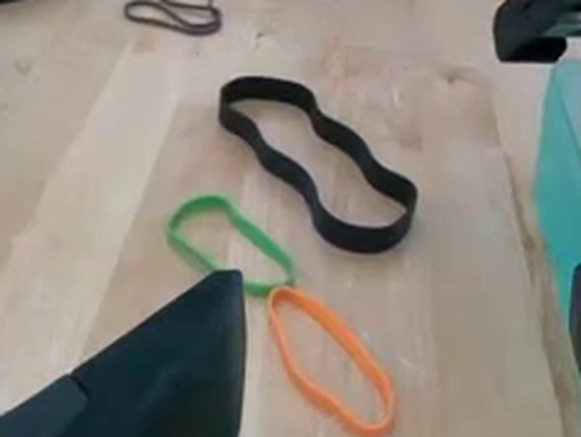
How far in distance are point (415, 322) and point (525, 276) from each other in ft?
0.205

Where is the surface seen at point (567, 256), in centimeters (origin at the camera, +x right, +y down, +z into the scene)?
(12.3, 1.7, 34.9)

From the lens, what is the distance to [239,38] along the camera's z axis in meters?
0.516

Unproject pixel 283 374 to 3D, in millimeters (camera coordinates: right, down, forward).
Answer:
(-2, 59, 311)

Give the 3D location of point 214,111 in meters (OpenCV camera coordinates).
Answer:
(-0.042, -0.060, 0.447)

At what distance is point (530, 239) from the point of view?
380 millimetres

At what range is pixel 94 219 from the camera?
37.1 centimetres

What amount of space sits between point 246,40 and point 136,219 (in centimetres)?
18.7

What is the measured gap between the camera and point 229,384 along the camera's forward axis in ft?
0.311

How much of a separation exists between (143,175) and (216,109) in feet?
0.235

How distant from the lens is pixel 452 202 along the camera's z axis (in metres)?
0.398

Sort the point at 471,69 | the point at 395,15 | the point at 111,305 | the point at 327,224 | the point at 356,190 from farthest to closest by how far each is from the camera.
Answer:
the point at 395,15 → the point at 471,69 → the point at 356,190 → the point at 327,224 → the point at 111,305

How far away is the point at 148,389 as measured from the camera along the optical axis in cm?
7.3

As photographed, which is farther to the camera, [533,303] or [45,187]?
[45,187]

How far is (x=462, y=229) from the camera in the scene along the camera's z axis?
0.383 metres

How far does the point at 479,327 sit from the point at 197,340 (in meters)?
0.268

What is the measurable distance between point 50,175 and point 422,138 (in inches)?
7.82

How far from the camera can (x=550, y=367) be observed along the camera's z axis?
1.051 feet

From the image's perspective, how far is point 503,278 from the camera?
1.177 feet

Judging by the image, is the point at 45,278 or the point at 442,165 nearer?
the point at 45,278

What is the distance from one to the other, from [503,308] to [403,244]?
0.056 meters

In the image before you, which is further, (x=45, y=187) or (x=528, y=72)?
(x=528, y=72)

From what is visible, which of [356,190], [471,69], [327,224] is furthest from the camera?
[471,69]
